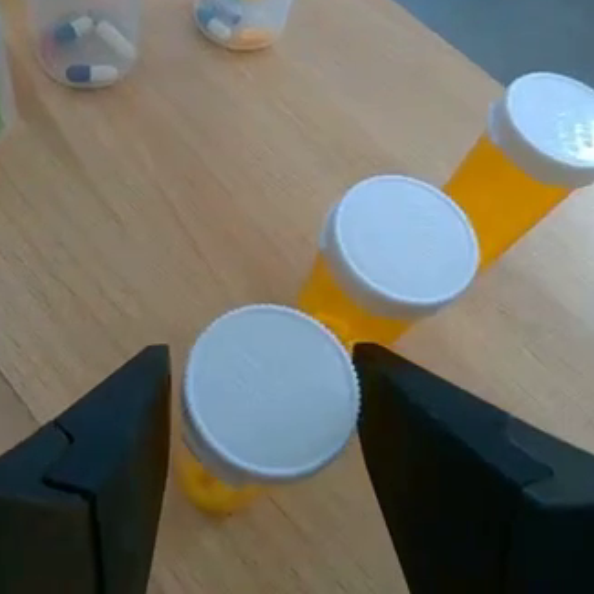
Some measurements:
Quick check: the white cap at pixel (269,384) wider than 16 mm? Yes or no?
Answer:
yes
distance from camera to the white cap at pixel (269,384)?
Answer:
~86 mm
